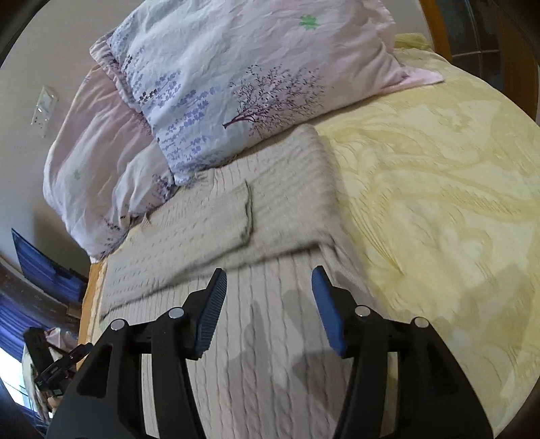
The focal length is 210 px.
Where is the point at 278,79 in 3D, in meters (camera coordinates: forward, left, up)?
(0.204, -0.010, 0.164)

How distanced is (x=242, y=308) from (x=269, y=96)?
231 mm

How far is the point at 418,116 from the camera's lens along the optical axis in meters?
0.17

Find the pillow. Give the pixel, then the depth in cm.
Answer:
(256, 74), 20.2 cm

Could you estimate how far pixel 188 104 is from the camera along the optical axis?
0.776 feet

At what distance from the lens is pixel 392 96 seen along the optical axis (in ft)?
0.68

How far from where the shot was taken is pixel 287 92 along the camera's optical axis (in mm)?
214

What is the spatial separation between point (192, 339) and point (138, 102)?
1.208 feet

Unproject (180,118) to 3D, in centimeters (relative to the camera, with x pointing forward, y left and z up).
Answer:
(25.7, 12.9, 14.6)

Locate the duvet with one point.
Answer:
(91, 162)

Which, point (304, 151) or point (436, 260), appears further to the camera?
point (304, 151)

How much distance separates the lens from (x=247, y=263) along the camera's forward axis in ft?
0.60

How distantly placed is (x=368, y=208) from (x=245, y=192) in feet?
0.44

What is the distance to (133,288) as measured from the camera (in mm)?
280

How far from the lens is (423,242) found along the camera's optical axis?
4.52 inches

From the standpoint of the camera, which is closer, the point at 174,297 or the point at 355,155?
the point at 355,155

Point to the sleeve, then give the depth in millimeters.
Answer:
(216, 209), 251 millimeters

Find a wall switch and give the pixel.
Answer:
[44, 109]

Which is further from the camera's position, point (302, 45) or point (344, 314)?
point (302, 45)

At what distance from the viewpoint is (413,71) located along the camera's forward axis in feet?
0.66

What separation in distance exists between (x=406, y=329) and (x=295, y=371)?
0.271ft
